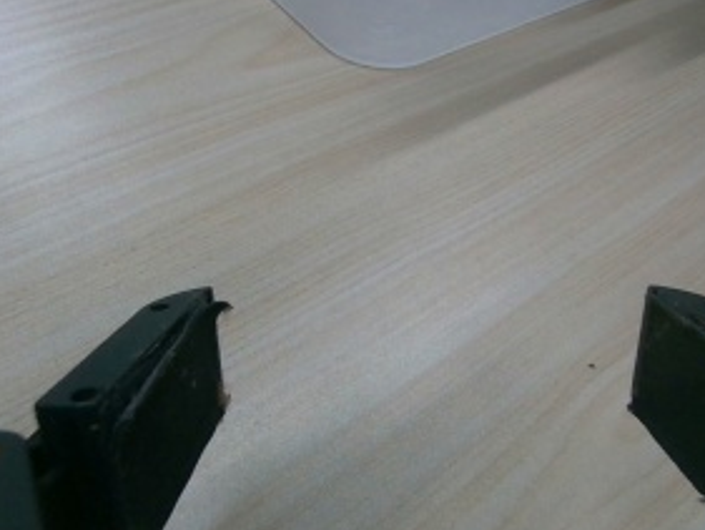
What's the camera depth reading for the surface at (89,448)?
Its depth is about 2.5 inches.
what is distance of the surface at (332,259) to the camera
That's 6.4 inches.
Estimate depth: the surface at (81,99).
It's 7.5 inches away.
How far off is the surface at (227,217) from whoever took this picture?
Looks like 6.6 inches.
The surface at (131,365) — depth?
About 2.8 inches.
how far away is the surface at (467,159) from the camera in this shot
About 7.6 inches from the camera.
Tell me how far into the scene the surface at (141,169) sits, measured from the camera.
Depth: 6.9 inches.
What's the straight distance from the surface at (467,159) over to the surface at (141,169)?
About 4.3 inches, straight-line.
